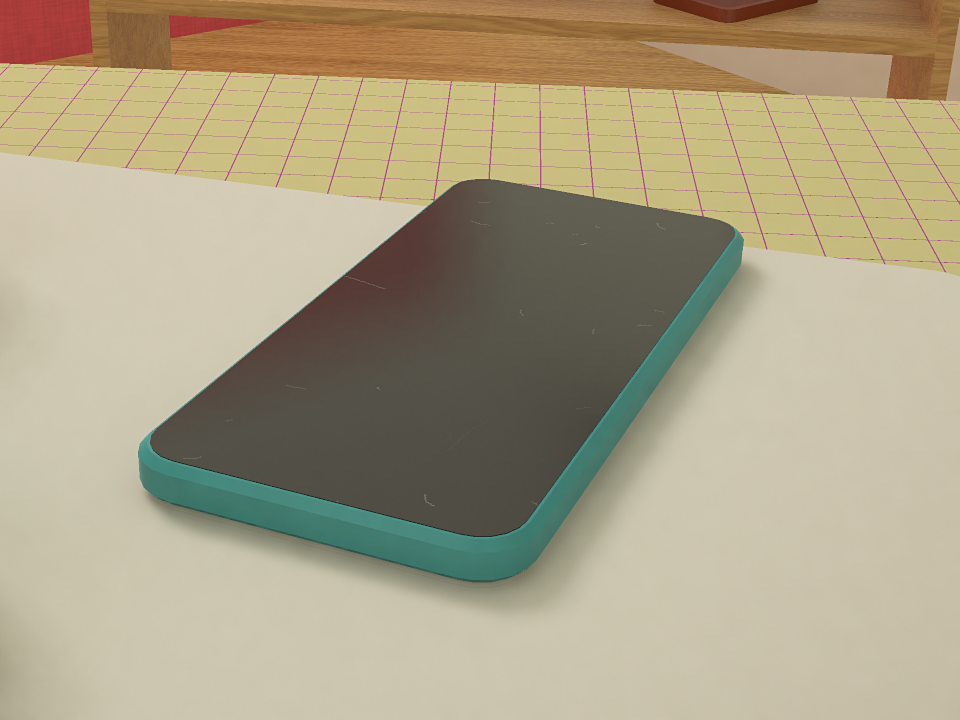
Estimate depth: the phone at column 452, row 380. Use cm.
29.6 cm
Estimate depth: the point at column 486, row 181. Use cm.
38.5 cm
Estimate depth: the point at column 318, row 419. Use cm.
28.2 cm
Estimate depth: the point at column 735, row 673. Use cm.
23.7 cm
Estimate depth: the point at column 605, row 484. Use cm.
28.2 cm
